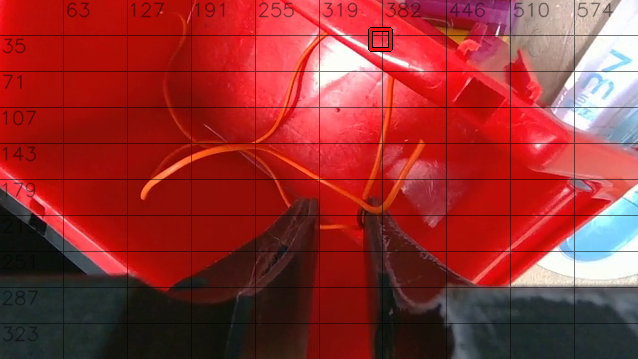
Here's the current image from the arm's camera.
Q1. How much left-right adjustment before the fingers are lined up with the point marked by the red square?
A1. 1.1 cm right

